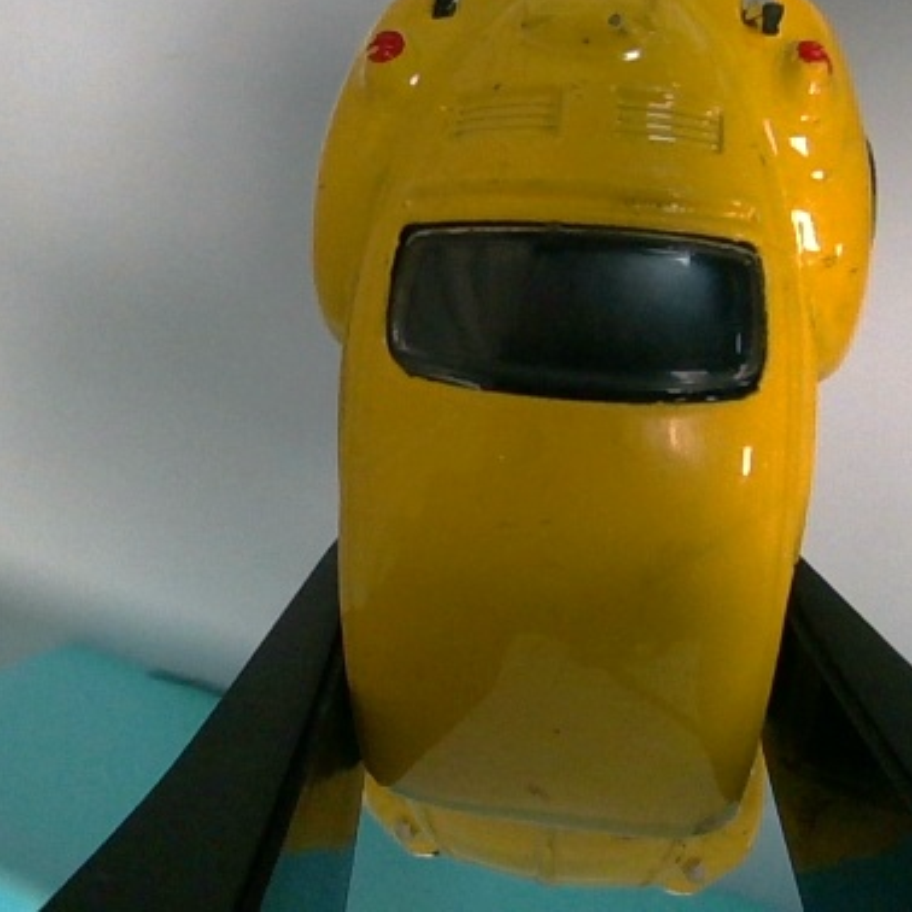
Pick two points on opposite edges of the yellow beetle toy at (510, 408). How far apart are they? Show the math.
Real size ~ 3.6 cm
Edge pixels: (341, 408), (816, 408)
Size in pixels = 816 - 341 = 475 px
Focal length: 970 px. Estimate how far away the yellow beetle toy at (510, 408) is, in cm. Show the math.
Distance = focal length * real size / size in pixels = 970 * 3.6 / 475 = 7.4 cm
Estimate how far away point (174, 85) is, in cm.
28.6
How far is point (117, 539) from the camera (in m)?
0.309
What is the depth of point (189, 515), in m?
0.299
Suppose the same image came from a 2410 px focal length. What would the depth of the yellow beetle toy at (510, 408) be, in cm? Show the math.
Distance = focal length * real size / size in pixels = 2410 * 3.6 / 475 = 18.3 cm
